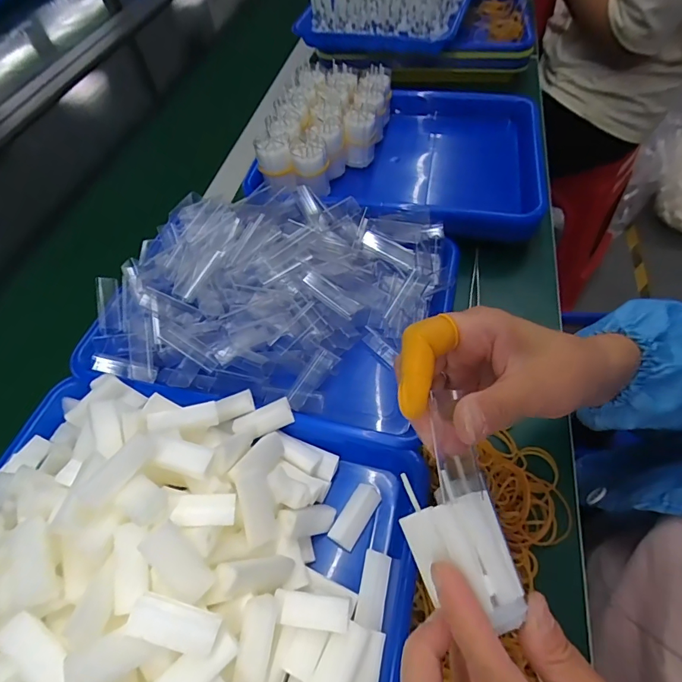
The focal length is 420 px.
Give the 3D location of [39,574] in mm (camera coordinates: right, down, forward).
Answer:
(-168, 130, 235)

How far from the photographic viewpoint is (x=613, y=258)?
1.41 meters

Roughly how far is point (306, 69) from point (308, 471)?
1.717 ft

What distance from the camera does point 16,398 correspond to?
1.61 m

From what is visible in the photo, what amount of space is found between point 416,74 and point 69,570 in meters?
0.79

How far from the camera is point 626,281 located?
1.41m

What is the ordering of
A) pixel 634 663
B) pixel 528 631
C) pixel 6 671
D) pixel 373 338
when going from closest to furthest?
pixel 528 631 < pixel 6 671 < pixel 634 663 < pixel 373 338

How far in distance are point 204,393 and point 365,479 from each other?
0.508 feet

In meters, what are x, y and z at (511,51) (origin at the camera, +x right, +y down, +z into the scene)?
(0.261, -0.443, 0.643)

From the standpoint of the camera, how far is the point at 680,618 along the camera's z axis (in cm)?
22.9

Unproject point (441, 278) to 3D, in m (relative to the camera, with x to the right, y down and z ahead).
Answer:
(0.099, -0.061, 0.413)

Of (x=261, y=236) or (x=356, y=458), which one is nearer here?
(x=356, y=458)

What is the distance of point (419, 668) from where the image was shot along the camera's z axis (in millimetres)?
168

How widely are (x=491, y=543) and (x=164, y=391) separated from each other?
0.914ft

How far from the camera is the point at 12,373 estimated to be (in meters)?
1.62

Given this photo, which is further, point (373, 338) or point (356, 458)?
point (373, 338)

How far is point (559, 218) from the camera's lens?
149.3 cm

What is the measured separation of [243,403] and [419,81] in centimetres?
66.9

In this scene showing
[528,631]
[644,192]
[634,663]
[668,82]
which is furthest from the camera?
[644,192]

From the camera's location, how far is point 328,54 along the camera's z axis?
70.2 cm

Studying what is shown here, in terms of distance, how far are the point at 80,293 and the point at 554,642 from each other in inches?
84.01

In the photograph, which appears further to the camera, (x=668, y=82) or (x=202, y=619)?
(x=668, y=82)

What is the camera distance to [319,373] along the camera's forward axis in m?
0.37
